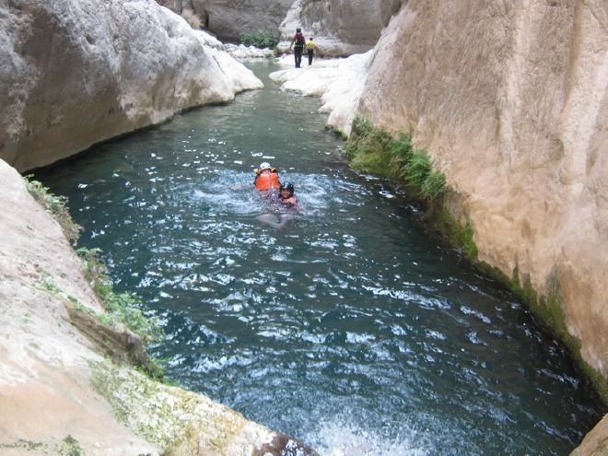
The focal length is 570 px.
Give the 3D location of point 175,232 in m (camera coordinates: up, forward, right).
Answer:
(-0.08, 9.51, -2.14)

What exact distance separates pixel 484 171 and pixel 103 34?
990cm

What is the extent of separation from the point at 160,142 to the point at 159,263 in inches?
327

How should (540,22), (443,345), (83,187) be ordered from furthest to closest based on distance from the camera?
(83,187), (540,22), (443,345)

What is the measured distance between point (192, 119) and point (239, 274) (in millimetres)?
12464

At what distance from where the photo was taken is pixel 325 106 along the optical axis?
73.7ft

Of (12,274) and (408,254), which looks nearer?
(12,274)

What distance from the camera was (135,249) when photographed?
875cm

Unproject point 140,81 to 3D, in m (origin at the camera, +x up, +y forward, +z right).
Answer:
(4.25, 16.58, -4.74)

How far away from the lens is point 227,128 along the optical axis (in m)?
18.0

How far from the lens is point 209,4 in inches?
2068

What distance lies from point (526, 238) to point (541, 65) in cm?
253

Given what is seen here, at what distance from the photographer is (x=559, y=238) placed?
6.88 metres

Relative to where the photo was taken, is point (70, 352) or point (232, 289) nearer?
point (70, 352)

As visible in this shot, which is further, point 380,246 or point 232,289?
point 380,246

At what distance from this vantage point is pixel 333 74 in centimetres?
3011

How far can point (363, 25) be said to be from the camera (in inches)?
1677

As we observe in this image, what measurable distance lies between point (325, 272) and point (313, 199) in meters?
3.44

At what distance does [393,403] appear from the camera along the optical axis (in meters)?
5.67

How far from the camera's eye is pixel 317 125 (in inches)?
764

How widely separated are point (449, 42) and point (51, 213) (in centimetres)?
833

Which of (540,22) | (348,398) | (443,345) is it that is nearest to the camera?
(348,398)

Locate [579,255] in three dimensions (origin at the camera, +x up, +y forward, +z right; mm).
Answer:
(-304, 6297, 3038)
